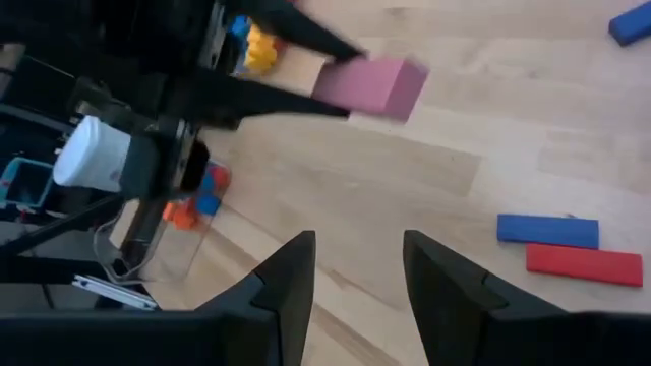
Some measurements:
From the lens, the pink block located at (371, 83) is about 5.6 inches away.
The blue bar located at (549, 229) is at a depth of 11.5 inches.
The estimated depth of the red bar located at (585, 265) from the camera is 10.6 inches.
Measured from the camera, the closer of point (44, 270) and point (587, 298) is point (587, 298).
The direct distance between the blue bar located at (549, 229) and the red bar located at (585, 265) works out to 1.5 inches.
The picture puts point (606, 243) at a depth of 10.9 inches.
